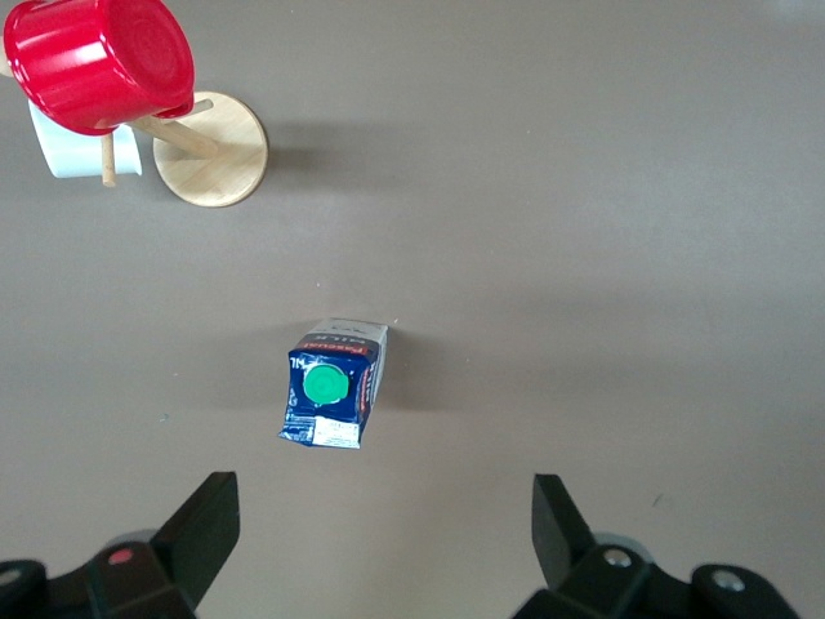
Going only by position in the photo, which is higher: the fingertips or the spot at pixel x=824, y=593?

the fingertips

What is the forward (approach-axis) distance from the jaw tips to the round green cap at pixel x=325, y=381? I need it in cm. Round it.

23

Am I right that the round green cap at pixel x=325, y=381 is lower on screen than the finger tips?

no

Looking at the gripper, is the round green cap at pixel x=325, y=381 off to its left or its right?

left

